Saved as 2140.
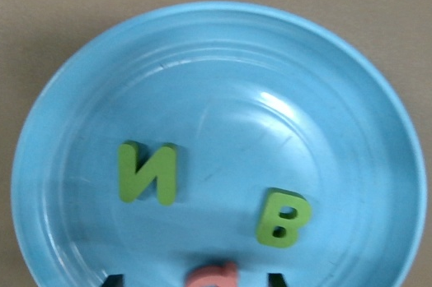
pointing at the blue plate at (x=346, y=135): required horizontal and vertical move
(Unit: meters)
Right by 0.073 m, up by 0.077 m.
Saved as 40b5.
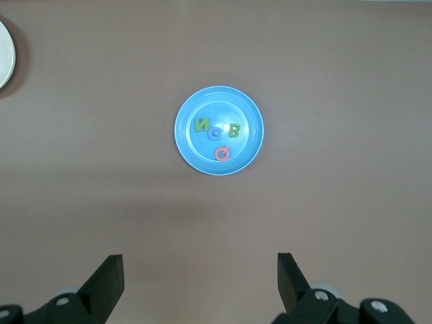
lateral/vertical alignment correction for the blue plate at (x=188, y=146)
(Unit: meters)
Left by 0.051 m, up by 0.048 m.
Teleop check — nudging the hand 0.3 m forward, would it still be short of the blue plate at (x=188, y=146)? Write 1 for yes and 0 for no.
1
